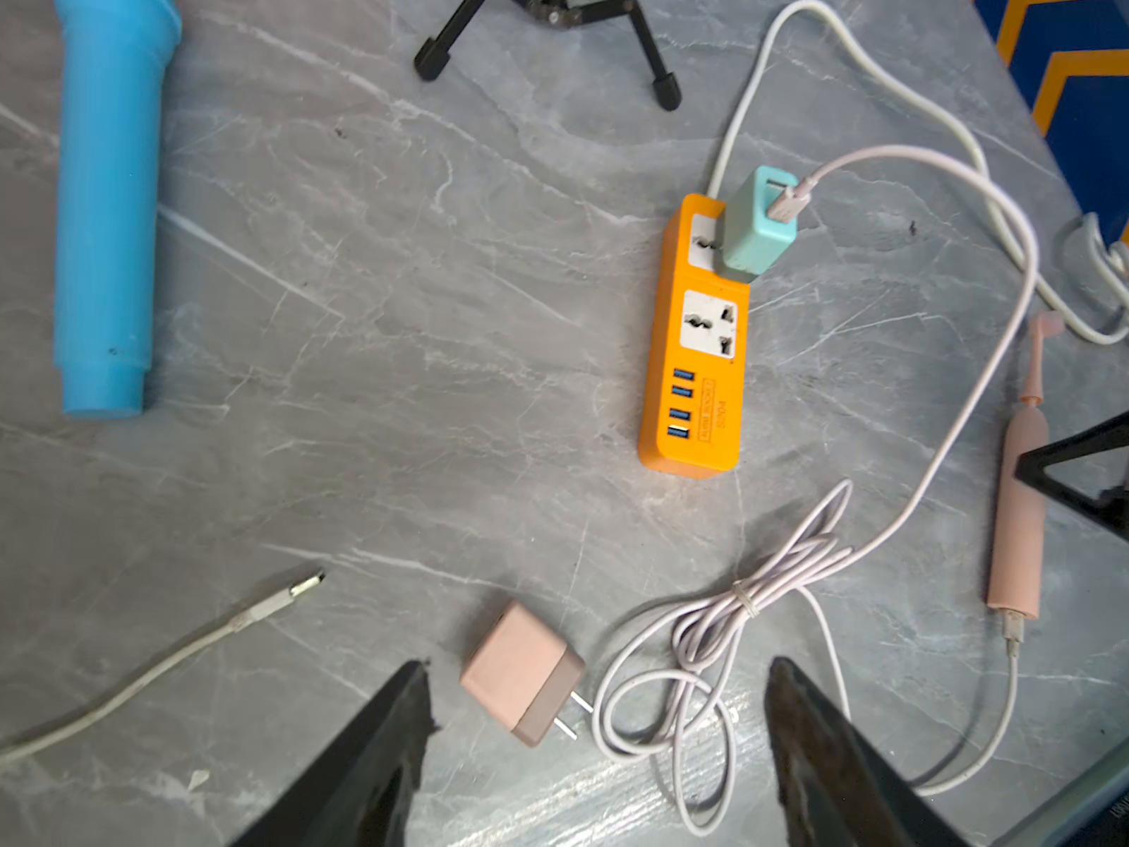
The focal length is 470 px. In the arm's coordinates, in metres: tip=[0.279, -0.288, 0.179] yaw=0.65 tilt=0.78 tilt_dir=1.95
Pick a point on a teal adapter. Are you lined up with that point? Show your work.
Teal adapter: pixel (758, 236)
Where the gripper would land, going straight down: (526, 612)
Error right in the picture ~ 0.107 m
Error up in the picture ~ 0.172 m
Picture right, in the arm's axes = (cos(yaw), sin(yaw)) = (cos(0.65), sin(0.65)) = (0.796, 0.605)
Picture up, in the arm's axes = (-sin(yaw), cos(yaw)) = (-0.605, 0.796)
Move = error right * picture right + error up * picture up = 0.107 * (0.796, 0.605) + 0.172 * (-0.605, 0.796) = (-0.019, 0.202) m
Goal = tip + move = (0.279, -0.288) + (-0.019, 0.202) = (0.260, -0.086) m
Length of the move = sqrt((-0.019)**2 + 0.202**2) = 0.203 m
Lined up (within 0.02 m)? 0.203 >= 0.02, so no
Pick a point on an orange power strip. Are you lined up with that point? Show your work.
Orange power strip: pixel (697, 357)
Where the gripper would land, going straight down: (526, 612)
Error right in the picture ~ 0.091 m
Error up in the picture ~ 0.126 m
Picture right, in the arm's axes = (cos(yaw), sin(yaw)) = (cos(0.65), sin(0.65)) = (0.796, 0.605)
Picture up, in the arm's axes = (-sin(yaw), cos(yaw)) = (-0.605, 0.796)
Move = error right * picture right + error up * picture up = 0.091 * (0.796, 0.605) + 0.126 * (-0.605, 0.796) = (-0.004, 0.155) m
Goal = tip + move = (0.279, -0.288) + (-0.004, 0.155) = (0.275, -0.133) m
Length of the move = sqrt((-0.004)**2 + 0.155**2) = 0.155 m
Lined up (within 0.02 m)? 0.155 >= 0.02, so no
